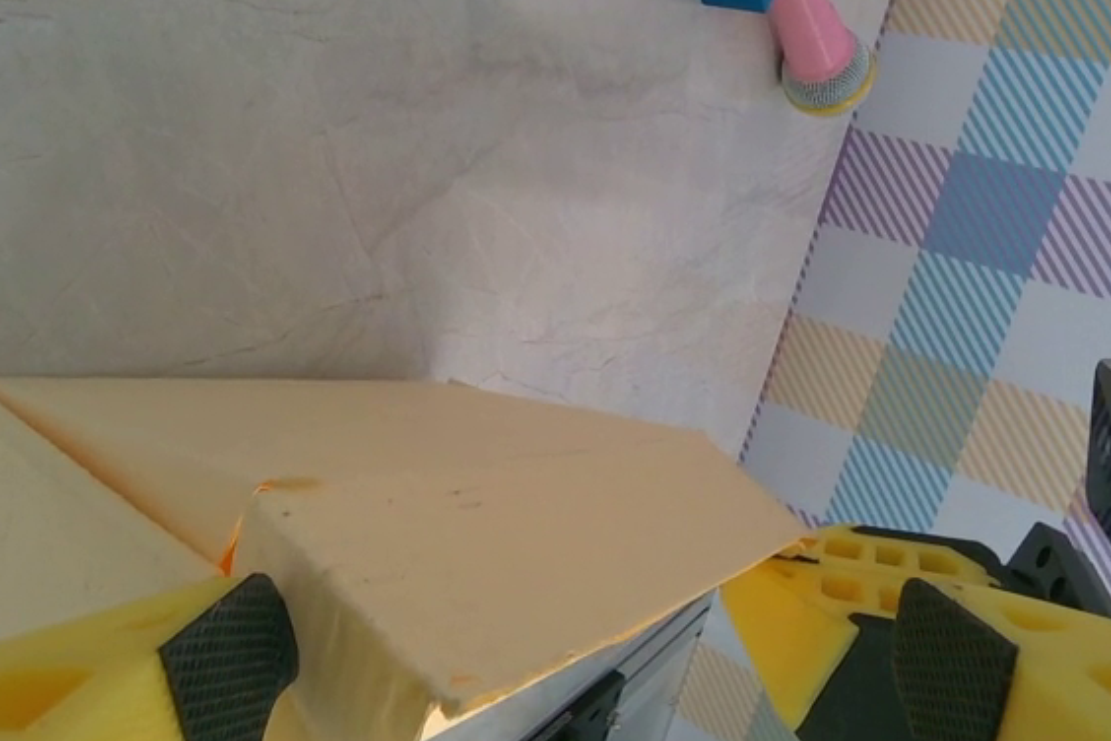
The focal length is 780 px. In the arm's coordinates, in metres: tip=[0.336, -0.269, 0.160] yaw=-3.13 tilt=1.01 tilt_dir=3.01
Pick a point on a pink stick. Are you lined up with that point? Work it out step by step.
Pink stick: pixel (818, 48)
Spot straight below the gripper: (363, 500)
Gap right in the image ≈ 0.384 m
Gap up in the image ≈ -0.022 m, ignoring height (the point only appears above the landing spot because of the viewpoint)
Image right, in the arm's axes = (cos(yaw), sin(yaw)) = (cos(-3.13), sin(-3.13)) = (-1.000, -0.012)
Image up, in the arm's axes = (-sin(yaw), cos(yaw)) = (0.012, -1.000)
Move = gap right × image right + gap up × image up = 0.384 × (-1.000, -0.012) + (-0.022) × (0.012, -1.000) = (-0.384, 0.017) m
New position = tip + move = (0.336, -0.269) + (-0.384, 0.017) = (-0.048, -0.252) m
Length of the move = √((-0.384)² + 0.017²) = 0.384 m
Lined up (within 0.02 m)? 0.384 ≥ 0.02, so no
